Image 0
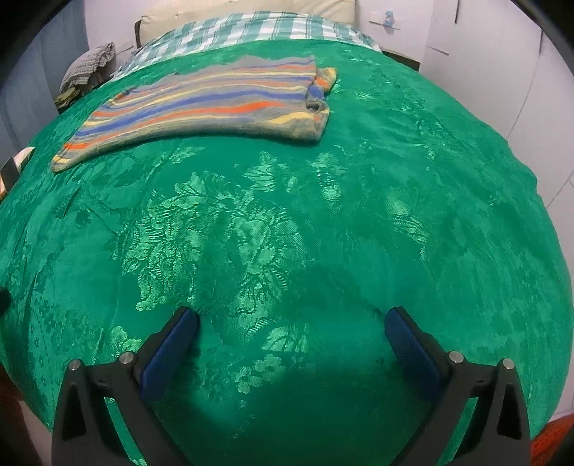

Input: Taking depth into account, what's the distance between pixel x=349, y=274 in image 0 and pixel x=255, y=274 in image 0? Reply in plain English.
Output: distance from pixel x=349, y=274 in image 0 to pixel x=255, y=274 in image 0 is roughly 4 cm
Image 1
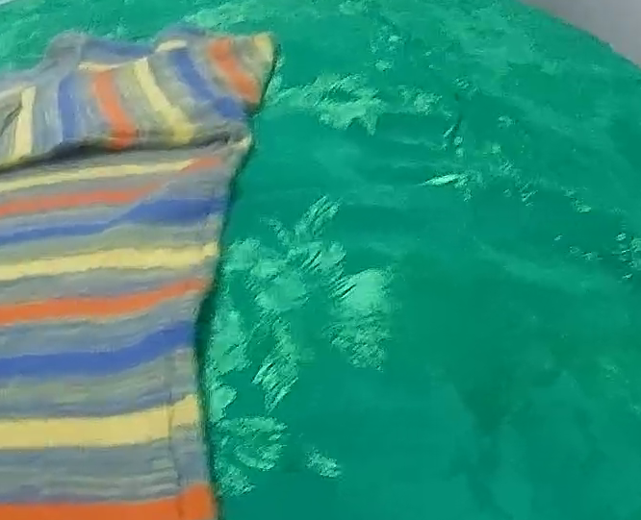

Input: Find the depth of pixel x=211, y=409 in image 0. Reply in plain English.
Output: The z-distance from the camera to pixel x=211, y=409 in image 0 is 7 cm.
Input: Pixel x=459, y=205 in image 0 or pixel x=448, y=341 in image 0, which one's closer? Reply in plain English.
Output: Comparing how far pixel x=448, y=341 in image 0 and pixel x=459, y=205 in image 0 are from the camera, the nearer is pixel x=448, y=341 in image 0.
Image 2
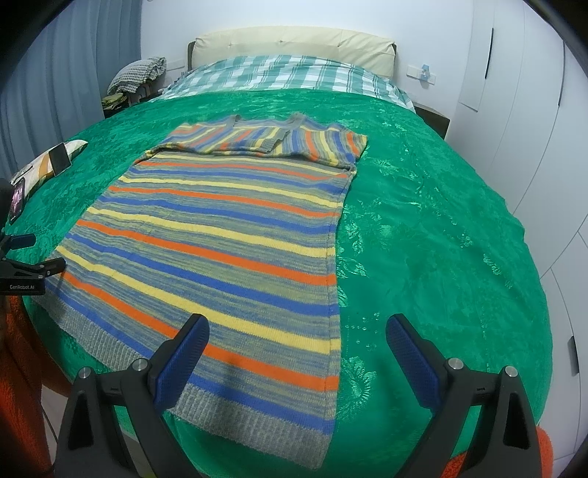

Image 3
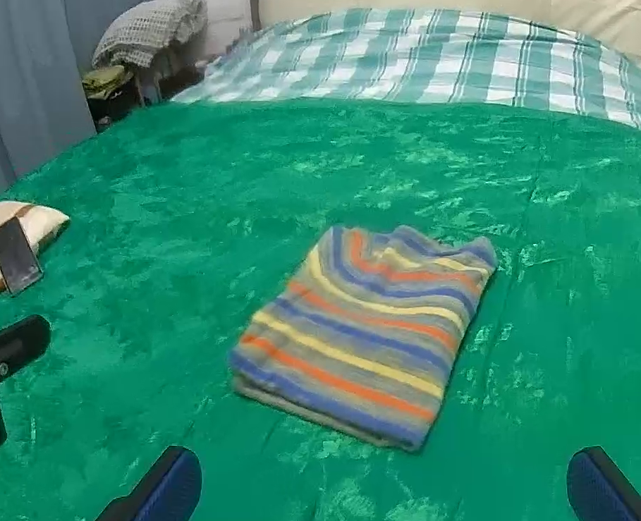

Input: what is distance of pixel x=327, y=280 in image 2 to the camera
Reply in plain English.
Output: In camera coordinates, pixel x=327, y=280 in image 2 has a depth of 18 cm.
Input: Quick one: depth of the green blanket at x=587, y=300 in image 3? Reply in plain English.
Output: In camera coordinates, the green blanket at x=587, y=300 in image 3 has a depth of 41 cm.
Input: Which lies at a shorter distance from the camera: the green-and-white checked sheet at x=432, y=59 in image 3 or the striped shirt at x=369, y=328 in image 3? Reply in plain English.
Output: Depth-wise, of the green-and-white checked sheet at x=432, y=59 in image 3 and the striped shirt at x=369, y=328 in image 3, the nearer is the striped shirt.
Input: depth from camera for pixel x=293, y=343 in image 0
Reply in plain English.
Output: Pixel x=293, y=343 in image 0 lies at roughly 9 cm from the camera.
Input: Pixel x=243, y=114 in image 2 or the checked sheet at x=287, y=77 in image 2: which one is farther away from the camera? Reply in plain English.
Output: From the camera's viewpoint, the farther of pixel x=243, y=114 in image 2 and the checked sheet at x=287, y=77 in image 2 is the checked sheet at x=287, y=77 in image 2.
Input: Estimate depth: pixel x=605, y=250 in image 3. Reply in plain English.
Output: The depth of pixel x=605, y=250 in image 3 is 48 cm.
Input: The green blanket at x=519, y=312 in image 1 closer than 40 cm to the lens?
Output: Yes.
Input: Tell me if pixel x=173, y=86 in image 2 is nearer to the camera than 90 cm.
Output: No.
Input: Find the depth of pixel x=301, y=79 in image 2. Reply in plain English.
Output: Seen from the camera, pixel x=301, y=79 in image 2 lies at a depth of 102 cm.
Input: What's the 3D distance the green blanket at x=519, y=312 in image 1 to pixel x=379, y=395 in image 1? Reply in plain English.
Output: The distance from the green blanket at x=519, y=312 in image 1 to pixel x=379, y=395 in image 1 is 6 cm.
